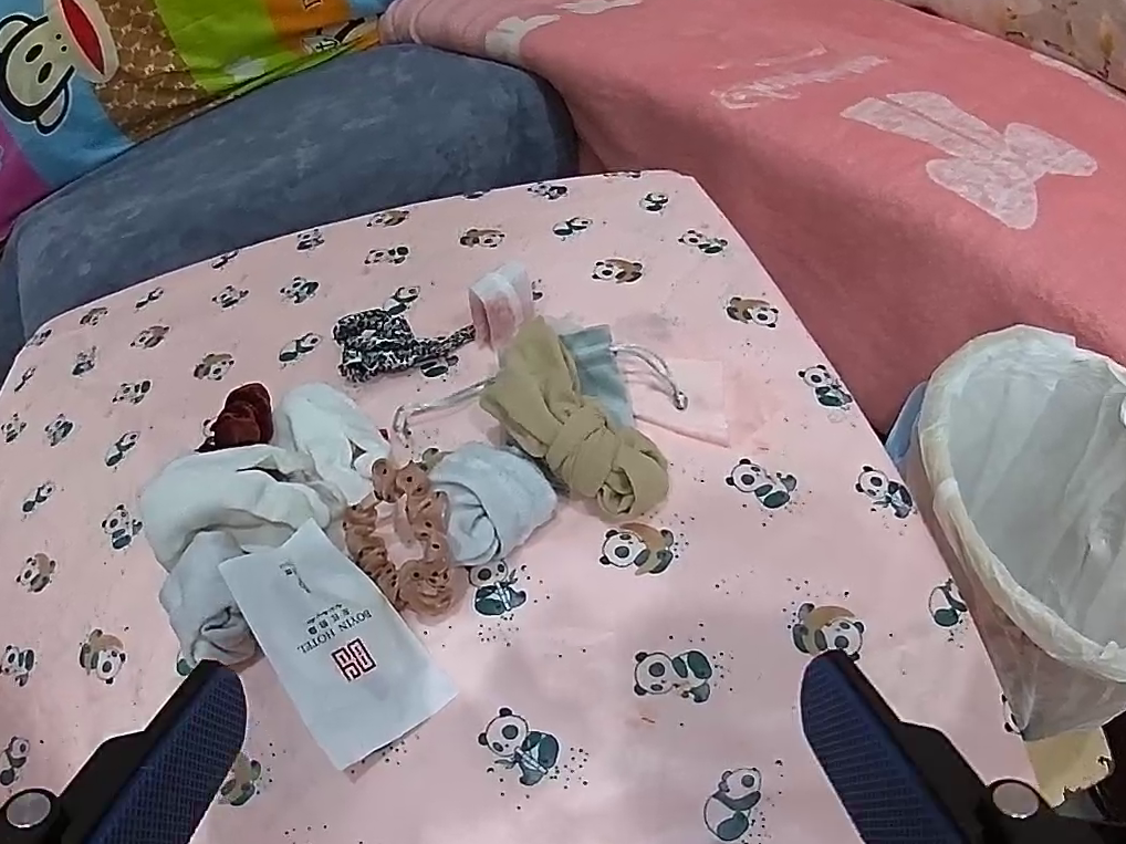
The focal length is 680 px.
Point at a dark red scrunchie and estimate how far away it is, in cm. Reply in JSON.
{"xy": [247, 422], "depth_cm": 34.6}
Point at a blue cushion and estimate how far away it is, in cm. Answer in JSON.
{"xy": [383, 126], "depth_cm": 72.5}
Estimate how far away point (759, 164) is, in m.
0.546
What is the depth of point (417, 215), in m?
0.544
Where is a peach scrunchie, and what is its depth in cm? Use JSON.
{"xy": [426, 586], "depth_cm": 30.2}
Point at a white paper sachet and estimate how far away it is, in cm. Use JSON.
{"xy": [357, 676], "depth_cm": 28.0}
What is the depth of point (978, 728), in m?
0.239
